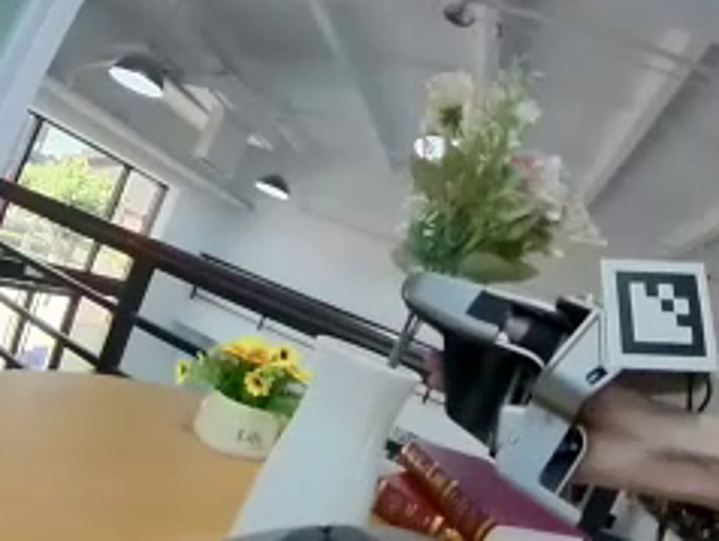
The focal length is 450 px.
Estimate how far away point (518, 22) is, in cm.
302.0
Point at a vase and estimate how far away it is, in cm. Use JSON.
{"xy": [321, 476], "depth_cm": 28.0}
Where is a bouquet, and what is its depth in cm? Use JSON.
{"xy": [261, 373], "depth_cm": 59.6}
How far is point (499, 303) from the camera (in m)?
0.27
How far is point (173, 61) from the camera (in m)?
4.80
